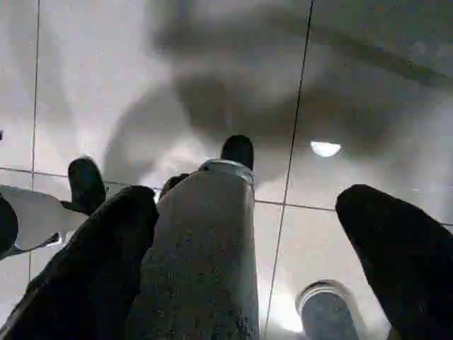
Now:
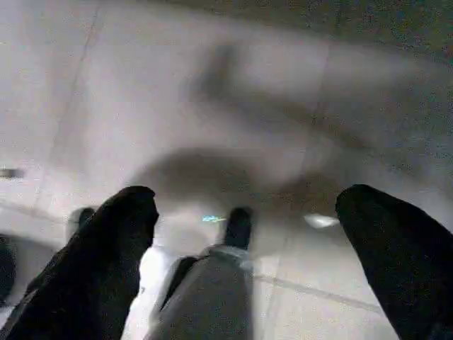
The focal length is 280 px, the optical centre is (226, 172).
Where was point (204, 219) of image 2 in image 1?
[201, 153]
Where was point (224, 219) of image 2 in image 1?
[221, 150]
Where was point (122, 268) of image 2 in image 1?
on the gripper
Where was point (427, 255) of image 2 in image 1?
on the gripper
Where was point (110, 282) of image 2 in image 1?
on the gripper
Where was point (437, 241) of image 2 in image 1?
on the gripper
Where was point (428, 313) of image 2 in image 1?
on the gripper
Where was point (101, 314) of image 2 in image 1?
on the gripper
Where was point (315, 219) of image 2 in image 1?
[316, 138]
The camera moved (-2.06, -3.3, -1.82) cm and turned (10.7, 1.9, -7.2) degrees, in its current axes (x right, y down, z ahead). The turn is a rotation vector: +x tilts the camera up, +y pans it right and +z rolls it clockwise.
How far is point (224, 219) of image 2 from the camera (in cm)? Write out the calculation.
Match in image 1: (221, 150)
Lens distortion: small
Corrected for the turn = (221, 150) rotated by (-10.7, -1.9, 7.2) degrees = (211, 201)
Shift in y = 201 − 219 = -18 px
Pixels from centre = 201 − 172 = 29 px
Depth = (focal length × move down − pixels from centre × move ahead) / shift = (280 × (-3.3) − 29 × (-1.82)) / (-18) = (-924 − (-52.78)) / (-18) = -871.22 / (-18) = 48.4 cm
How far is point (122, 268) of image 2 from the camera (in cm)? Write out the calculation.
Match in image 1: it moves with the camera, so can't triangulate
Estimated depth ≈ 7.2 cm
